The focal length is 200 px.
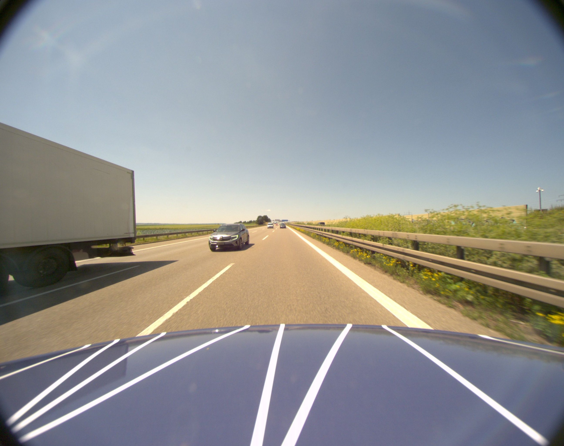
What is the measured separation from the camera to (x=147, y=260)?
9.87 metres

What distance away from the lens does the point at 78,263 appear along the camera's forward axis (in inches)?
248

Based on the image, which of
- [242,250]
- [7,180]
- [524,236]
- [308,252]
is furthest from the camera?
[242,250]

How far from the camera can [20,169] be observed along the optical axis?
486 cm

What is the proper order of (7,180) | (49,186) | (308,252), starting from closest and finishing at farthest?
1. (7,180)
2. (49,186)
3. (308,252)

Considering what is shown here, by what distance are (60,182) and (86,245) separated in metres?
2.02

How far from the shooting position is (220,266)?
26.1ft

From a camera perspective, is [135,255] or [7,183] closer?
[7,183]

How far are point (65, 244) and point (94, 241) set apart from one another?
0.87m

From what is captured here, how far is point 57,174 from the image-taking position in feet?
18.5

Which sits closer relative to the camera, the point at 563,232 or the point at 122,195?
the point at 563,232

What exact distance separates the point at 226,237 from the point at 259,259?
3101mm

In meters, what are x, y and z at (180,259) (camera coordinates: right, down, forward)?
(-5.12, 1.70, 9.86)

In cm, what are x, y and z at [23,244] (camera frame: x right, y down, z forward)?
(-639, 47, 488)

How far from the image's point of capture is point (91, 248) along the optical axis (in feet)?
22.8

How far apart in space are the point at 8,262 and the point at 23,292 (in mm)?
1312

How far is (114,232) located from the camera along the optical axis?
7524mm

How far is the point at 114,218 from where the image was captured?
24.8 ft

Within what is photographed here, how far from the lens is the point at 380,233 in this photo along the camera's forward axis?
7.27 m

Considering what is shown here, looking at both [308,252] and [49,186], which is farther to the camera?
[308,252]

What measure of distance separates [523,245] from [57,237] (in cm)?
1120

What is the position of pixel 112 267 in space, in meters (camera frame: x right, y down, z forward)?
(-7.25, 1.80, 8.40)

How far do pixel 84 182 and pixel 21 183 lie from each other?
161 cm
